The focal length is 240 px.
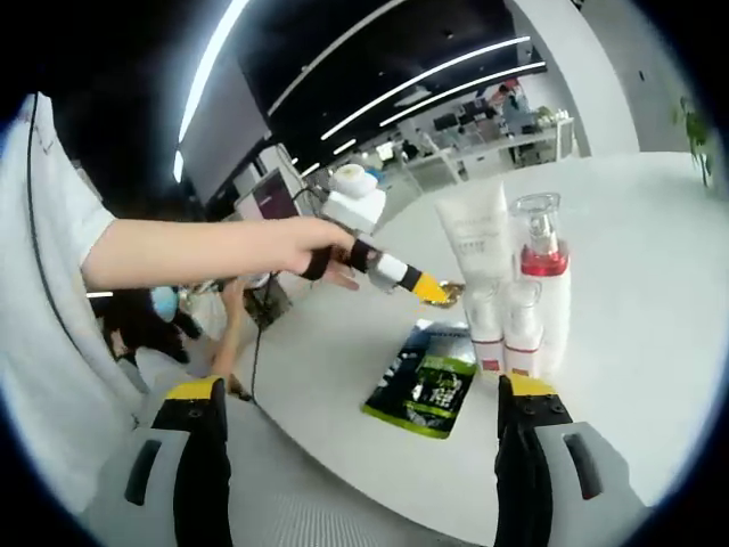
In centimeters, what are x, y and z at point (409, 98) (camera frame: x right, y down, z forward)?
(92.8, -335.1, 363.4)

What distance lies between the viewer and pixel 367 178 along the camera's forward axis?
0.878 feet

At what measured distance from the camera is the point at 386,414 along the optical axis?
23.5 cm

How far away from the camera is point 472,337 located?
0.17m

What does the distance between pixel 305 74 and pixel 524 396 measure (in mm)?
3603

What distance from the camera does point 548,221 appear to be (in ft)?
0.39

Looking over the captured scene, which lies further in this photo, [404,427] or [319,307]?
[319,307]

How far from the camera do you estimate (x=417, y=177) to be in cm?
202.8

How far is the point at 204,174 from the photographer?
737 mm

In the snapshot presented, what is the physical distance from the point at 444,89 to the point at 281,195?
4530 mm

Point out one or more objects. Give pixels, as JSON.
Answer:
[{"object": "gold foil sachet", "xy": [450, 294]}]

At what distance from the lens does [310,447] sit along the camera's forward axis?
0.23 meters

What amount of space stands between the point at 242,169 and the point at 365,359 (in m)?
0.64

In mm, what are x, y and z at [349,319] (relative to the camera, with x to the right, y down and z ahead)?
(-22, 87, 462)

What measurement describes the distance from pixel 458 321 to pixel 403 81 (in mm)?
4512

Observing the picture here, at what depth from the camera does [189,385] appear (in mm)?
82

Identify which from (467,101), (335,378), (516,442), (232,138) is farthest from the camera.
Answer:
(467,101)
